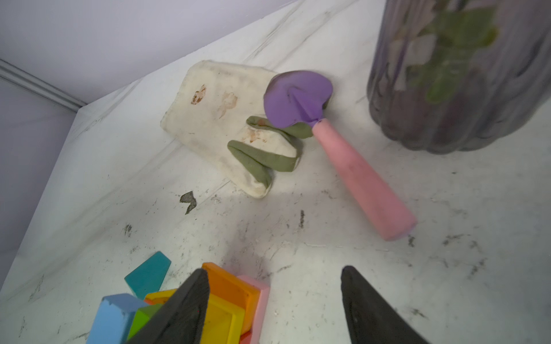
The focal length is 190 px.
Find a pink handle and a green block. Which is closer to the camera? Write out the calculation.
Pink handle: at (393, 220), depth ≈ 13.0 cm
Green block: at (144, 313), depth ≈ 10.2 cm
Compare the depths: 10.2 < 13.0
Answer: green block
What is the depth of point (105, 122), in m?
0.450
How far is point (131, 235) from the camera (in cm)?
28.2
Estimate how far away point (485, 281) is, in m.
0.120
